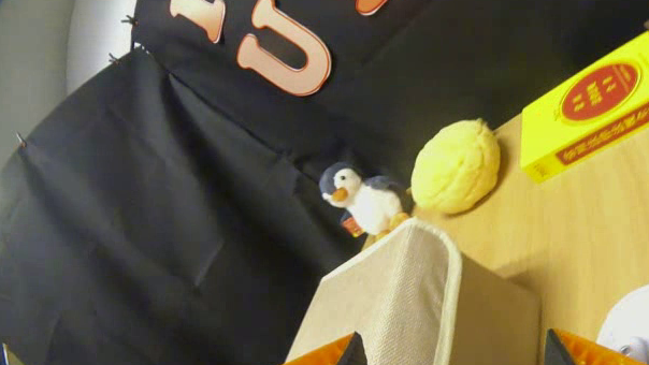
Input: Find the distance between the yellow plush ball at 455,165 and the camera. (in cm) Tell me briefly.
Output: Approximately 50.6 cm.
Input: Find the distance between the flat yellow box at 607,101 and the camera. (in cm) Tell me briefly.
Output: Approximately 33.1 cm.
Input: Find the distance between the spot at pixel 431,335 and the camera. (in cm) Tell me briefly.
Output: Approximately 20.6 cm.
Input: Find the distance between the small penguin toy at 363,198 and the camera. (in cm) Tell me briefly.
Output: Approximately 77.5 cm.
Input: Find the distance between the spot at pixel 449,204 and the camera. (in cm) Tell me briefly.
Output: Approximately 54.2 cm.
Input: Find the distance between the spot at pixel 303,305 and the camera. (in cm) Tell me briefly.
Output: Approximately 118.9 cm.
